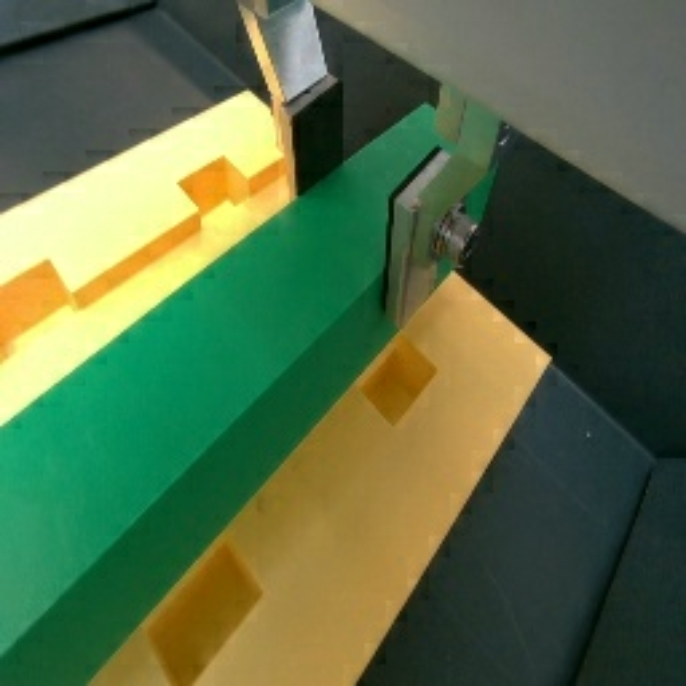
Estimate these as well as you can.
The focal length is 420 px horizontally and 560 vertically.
How much distance separates the camera from the spot at (81, 325)?

193 mm.

Are the camera and the spot at (269, 199) less than 600 mm apart?

Yes.

Is the spot at (604, 446) at less than 160 mm from the camera?

No.

What's the range from the camera to the spot at (62, 590)?

80 mm.

Distance of the spot at (628, 376) from the lens?

241 mm.

Depth of the spot at (389, 266) from the viewer?

121 mm.

How far into the scene is the spot at (148, 280), counting from the camera?

210 mm.

What distance is there between the spot at (81, 325) and the spot at (628, 376)?

294 mm.

